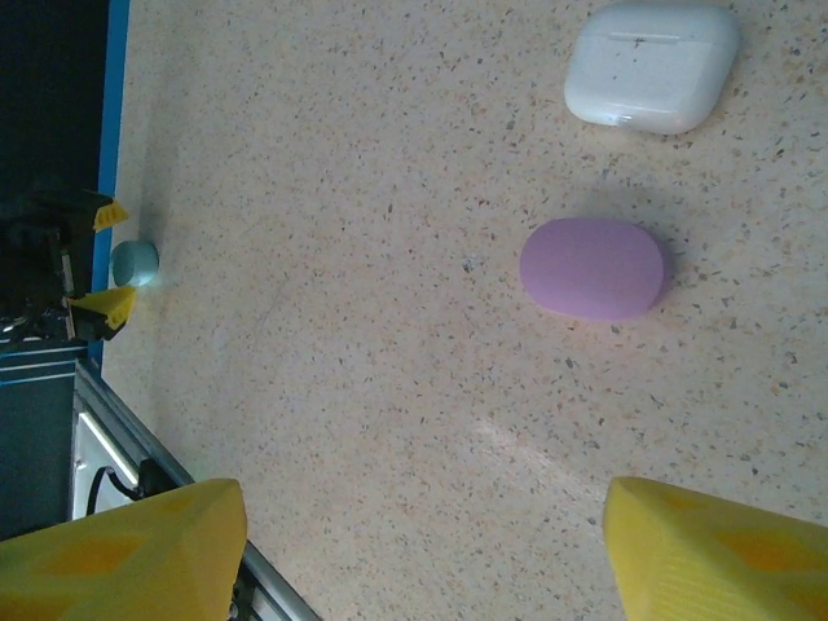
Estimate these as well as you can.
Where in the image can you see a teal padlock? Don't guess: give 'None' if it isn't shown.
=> None
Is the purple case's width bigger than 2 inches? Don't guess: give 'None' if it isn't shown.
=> No
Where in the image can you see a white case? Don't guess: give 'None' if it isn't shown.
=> <653, 66>
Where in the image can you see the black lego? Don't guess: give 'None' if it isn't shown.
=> None
